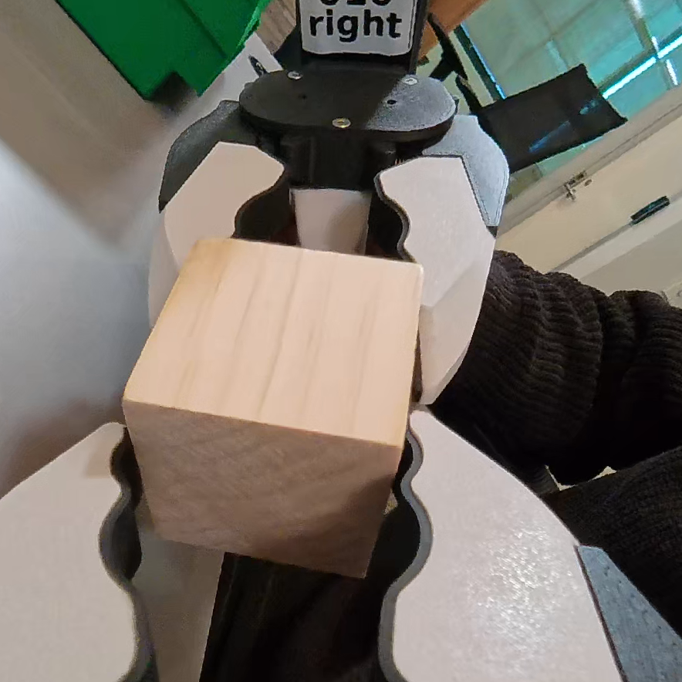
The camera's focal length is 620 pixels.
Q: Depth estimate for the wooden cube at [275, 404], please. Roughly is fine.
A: 110 millimetres.
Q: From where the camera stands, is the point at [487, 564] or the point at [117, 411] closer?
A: The point at [487, 564].
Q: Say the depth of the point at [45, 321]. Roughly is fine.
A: 210 millimetres.
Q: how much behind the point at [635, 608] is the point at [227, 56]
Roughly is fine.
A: 276 millimetres.
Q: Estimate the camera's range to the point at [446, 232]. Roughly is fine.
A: 180 millimetres.
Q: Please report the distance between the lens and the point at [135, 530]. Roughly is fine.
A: 96 millimetres.
